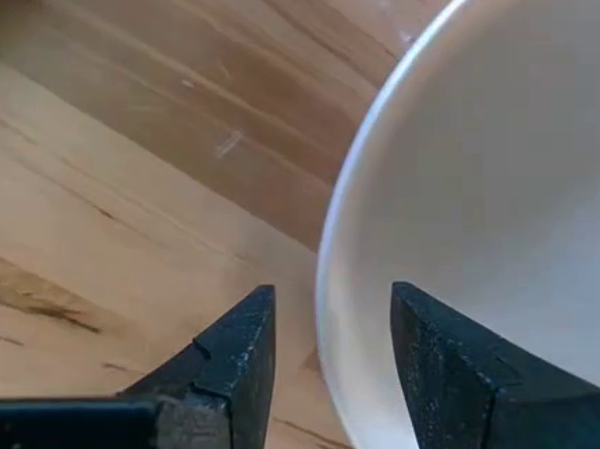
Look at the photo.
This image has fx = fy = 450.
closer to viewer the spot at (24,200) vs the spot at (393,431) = The spot at (24,200).
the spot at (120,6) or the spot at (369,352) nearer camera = The spot at (120,6).
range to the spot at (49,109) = 11 centimeters.
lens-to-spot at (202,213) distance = 12 centimeters.
